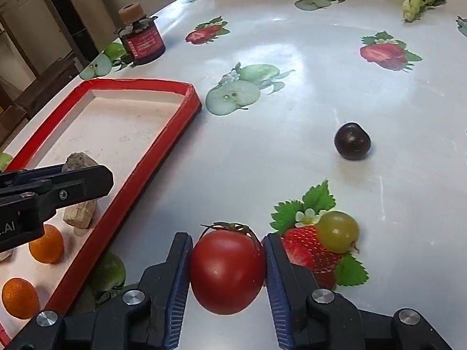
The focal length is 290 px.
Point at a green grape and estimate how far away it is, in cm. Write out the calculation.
Position in the image: (335, 228)
Opposite edges: (326, 248), (348, 214)
Size in pixels = √((348 − 326)² + (248 − 214)²) = 40 px
True size ≈ 2.5 cm
Depth = focal length × true size ÷ size in pixels = 290 × 2.5 ÷ 40 = 18.1 cm
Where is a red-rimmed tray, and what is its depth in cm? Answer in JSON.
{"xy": [128, 124], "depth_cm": 32.0}
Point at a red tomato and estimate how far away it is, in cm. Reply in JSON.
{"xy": [227, 269], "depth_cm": 10.3}
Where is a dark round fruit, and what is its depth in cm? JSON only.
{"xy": [351, 140], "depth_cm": 20.5}
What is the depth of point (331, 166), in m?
0.22
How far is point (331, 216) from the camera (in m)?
0.18
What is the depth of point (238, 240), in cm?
11.0
